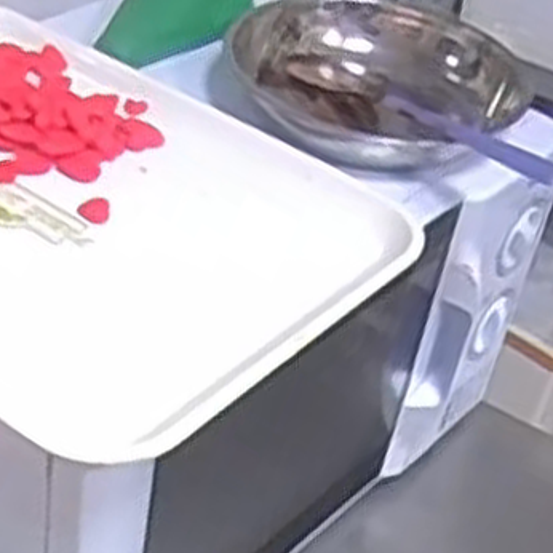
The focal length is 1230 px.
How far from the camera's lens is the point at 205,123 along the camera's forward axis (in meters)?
0.743

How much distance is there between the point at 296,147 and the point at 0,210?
184 mm

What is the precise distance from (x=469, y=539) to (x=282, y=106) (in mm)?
347

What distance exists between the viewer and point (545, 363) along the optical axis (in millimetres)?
1754

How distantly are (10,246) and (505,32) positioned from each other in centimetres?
95.0

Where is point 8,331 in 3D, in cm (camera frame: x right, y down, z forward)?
(-12.4, 2.5, 56.2)

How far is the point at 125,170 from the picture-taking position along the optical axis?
0.694 metres

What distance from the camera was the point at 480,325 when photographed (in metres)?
0.877

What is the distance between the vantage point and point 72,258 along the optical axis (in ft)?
2.066

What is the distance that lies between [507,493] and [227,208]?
365 millimetres

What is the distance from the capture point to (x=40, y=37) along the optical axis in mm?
792

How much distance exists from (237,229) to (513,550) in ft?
1.183

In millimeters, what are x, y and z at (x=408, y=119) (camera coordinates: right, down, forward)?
(78, -94, 755)

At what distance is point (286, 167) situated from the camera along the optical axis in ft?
2.373

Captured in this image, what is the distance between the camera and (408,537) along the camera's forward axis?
885 millimetres

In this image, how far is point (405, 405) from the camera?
0.846 m

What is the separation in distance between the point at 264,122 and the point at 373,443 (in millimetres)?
242

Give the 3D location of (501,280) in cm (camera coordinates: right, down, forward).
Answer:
(15.6, 0.4, 87.6)
